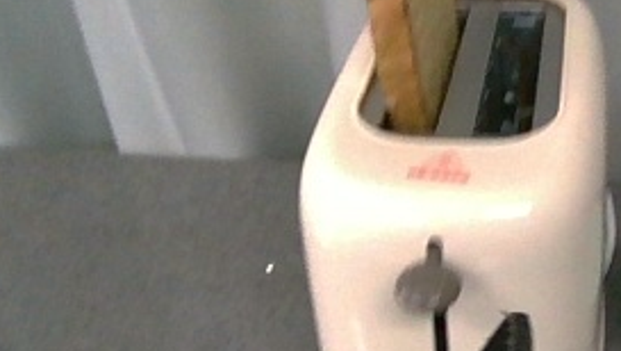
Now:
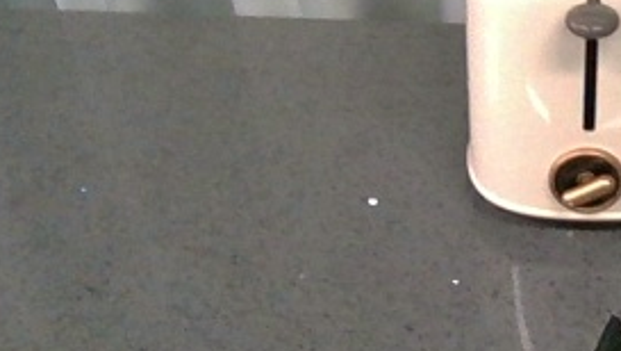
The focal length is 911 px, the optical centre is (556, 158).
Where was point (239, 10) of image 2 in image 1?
[121, 143]
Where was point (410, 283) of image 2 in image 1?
out of view
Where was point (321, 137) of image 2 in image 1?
[177, 328]
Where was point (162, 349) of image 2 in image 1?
out of view
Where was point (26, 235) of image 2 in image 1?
out of view
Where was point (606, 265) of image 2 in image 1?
out of view
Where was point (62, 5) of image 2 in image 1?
out of view
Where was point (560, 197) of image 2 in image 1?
out of view
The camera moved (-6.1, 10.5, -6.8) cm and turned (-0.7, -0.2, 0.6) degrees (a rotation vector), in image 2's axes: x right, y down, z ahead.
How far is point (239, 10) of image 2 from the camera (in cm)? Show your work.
In image 1: (121, 143)
Lens distortion: small
Corrected for the turn = (121, 143) rotated by (0.7, 0.2, -0.6) degrees = (125, 136)
Disparity in y = 136 - 10 = 126 px
Pixels from centre = 136 - 158 = -22 px
Depth = (focal length × move down - pixels from centre × move ahead) / disparity = (911 × 10.5 - (-22) × (-6.8)) / 126 = (9565.5 - 149.6) / 126 = 9415.9 / 126 = 74.7 cm
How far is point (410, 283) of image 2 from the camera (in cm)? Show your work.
In image 1: out of view, so can't triangulate
Depth by eye ≈ 46.6 cm
